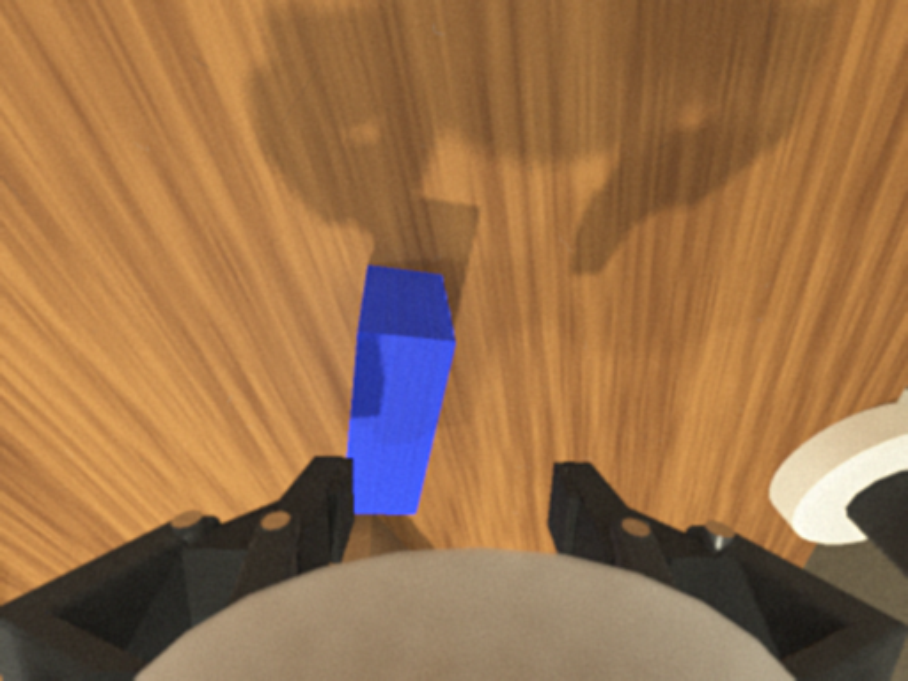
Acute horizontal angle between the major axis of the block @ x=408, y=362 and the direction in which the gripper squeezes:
81°
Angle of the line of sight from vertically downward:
34°
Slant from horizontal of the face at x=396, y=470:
0°
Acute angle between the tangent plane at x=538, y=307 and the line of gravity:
90°
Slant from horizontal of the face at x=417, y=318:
90°
